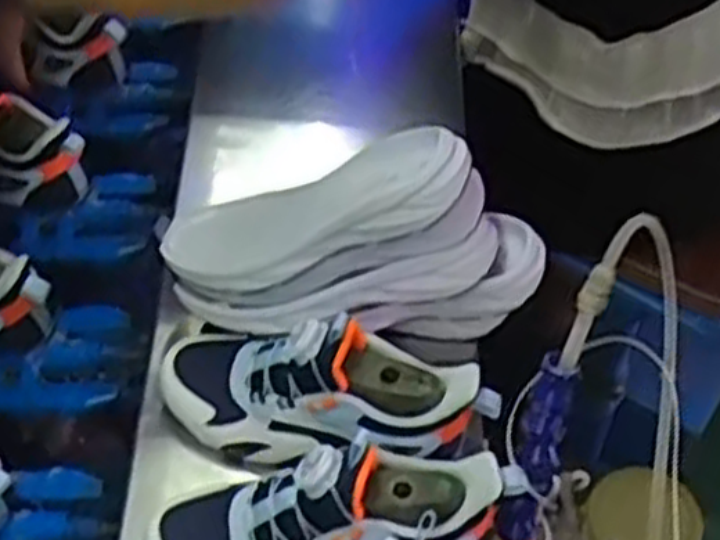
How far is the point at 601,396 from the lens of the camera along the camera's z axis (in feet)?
4.056

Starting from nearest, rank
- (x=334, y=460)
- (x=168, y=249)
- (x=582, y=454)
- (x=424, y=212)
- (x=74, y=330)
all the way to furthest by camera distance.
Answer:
1. (x=334, y=460)
2. (x=424, y=212)
3. (x=168, y=249)
4. (x=74, y=330)
5. (x=582, y=454)

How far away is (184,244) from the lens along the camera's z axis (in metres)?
0.693

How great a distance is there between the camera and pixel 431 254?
663mm

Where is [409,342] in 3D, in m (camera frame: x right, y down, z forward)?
(0.036, 0.053, 0.743)

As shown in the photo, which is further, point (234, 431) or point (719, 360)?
point (719, 360)

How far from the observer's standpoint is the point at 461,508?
589 mm

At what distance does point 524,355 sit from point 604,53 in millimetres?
394

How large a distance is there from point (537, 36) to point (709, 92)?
0.154 meters

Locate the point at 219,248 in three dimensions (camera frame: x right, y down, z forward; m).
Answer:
(-0.094, -0.014, 0.683)

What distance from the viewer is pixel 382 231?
0.644 m

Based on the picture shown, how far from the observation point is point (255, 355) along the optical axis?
672mm

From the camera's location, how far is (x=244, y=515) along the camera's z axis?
60.8 cm

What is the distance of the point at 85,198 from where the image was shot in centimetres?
85.8

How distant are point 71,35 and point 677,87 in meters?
0.536

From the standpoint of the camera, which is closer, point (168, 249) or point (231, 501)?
point (231, 501)

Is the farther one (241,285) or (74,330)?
(74,330)

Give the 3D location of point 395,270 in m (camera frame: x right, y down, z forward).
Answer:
(0.023, 0.000, 0.670)

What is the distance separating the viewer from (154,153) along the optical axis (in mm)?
1047

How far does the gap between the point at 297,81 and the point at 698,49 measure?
2.229ft

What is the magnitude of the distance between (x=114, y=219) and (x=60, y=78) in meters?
0.168

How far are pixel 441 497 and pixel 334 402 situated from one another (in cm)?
9.0

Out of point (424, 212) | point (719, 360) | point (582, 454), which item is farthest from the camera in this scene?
point (582, 454)
